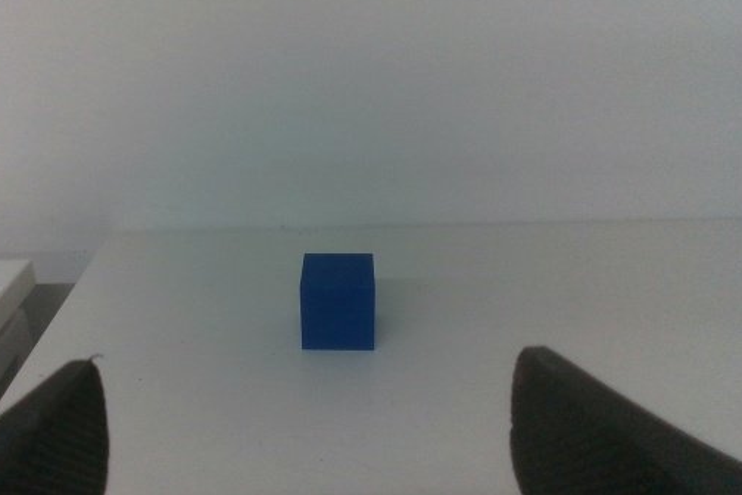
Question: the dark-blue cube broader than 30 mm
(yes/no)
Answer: Yes

